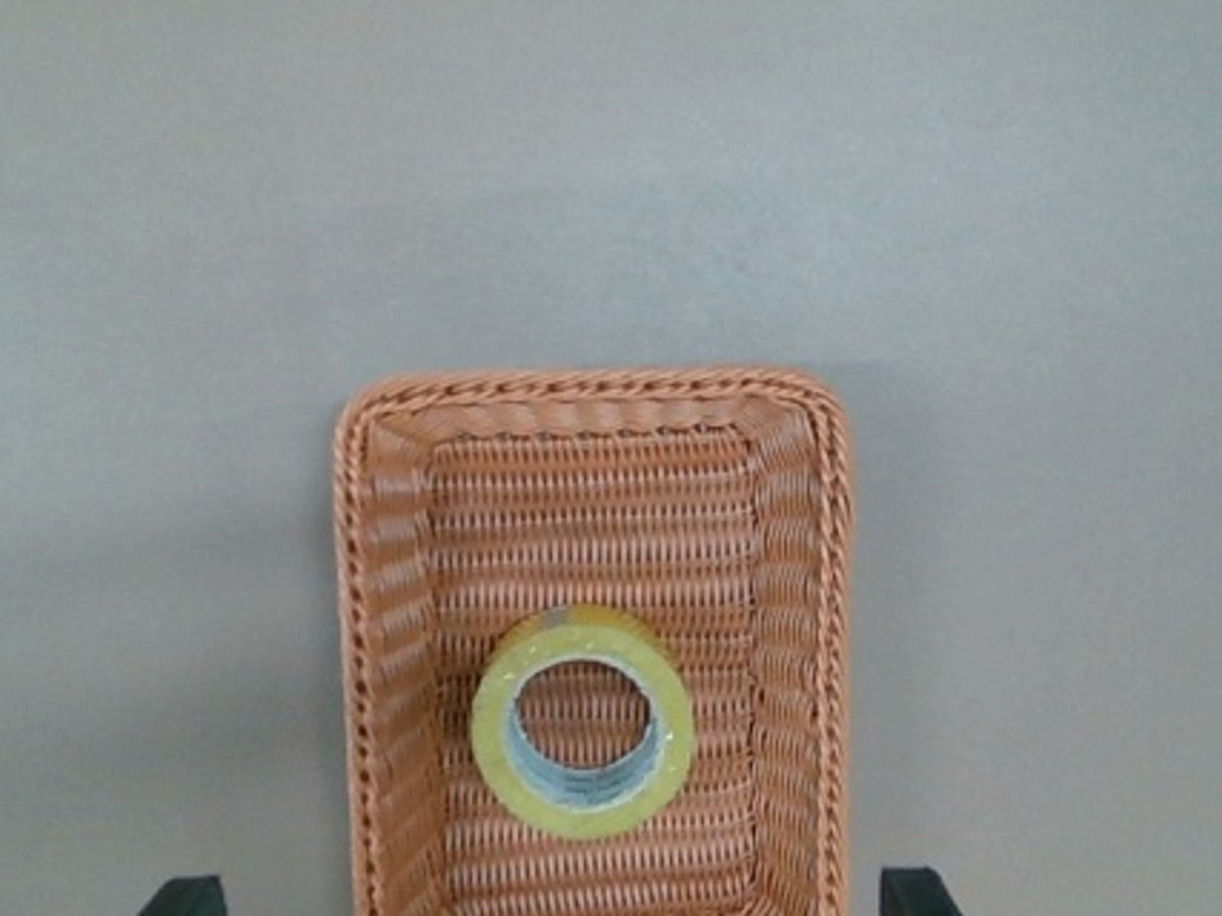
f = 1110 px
Q1. Looking at the picture, what's the actual width of the tape (centimeters)? A rough figure will do. Say it as you would aloud.
A1. Eleven centimetres.

Q2. Compute the depth of the basket in camera coordinates. Give it in centimeters. A rough figure will do. Say it as you would aloud.
A2. Fifty-seven centimetres.

Q3. Estimate how far from the lens the tape is. Give it in centimeters. A rough figure will do. Say it as you would aloud.
A3. Fifty-six centimetres.

